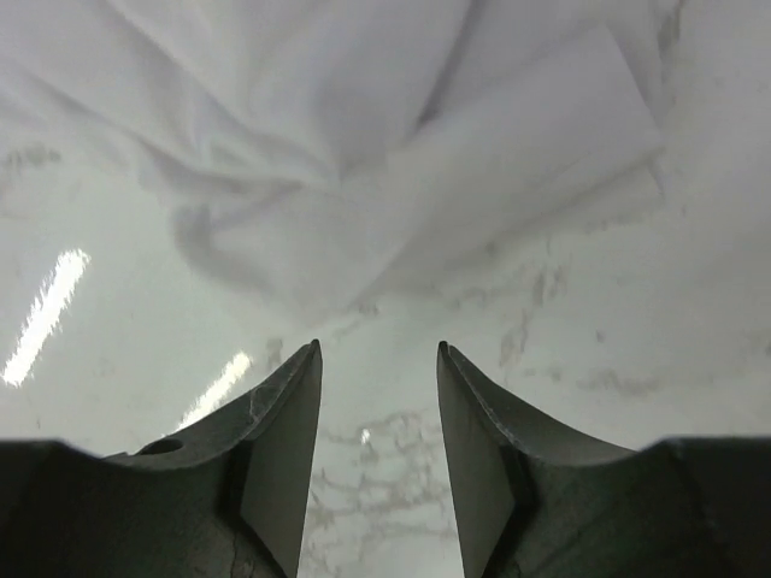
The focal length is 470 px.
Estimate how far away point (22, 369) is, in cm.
23.6
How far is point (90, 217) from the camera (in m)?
0.194
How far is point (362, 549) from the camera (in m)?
0.301
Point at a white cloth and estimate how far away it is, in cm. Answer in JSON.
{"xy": [269, 111], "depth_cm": 13.7}
